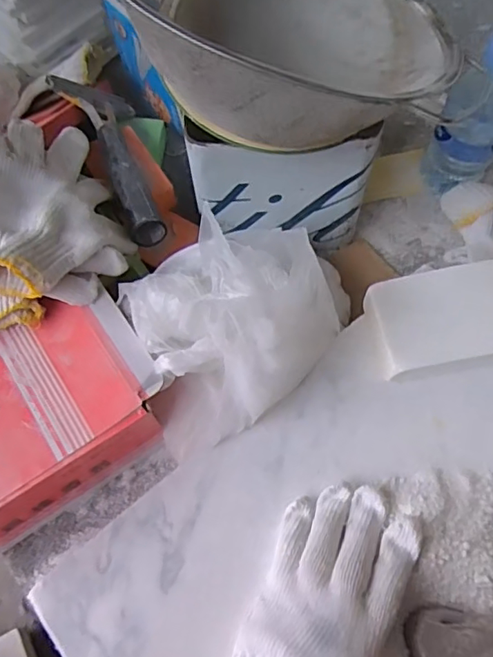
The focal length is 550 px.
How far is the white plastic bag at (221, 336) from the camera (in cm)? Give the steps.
Opposite edges: (163, 421), (338, 274)
Actual span ≈ 17.1 cm
Span in pixels = √((338 - 163)² + (421 - 274)²) = 229 px
Depth = focal length × actual span / span in pixels = 550 × 17.1 / 229 = 41.1 cm
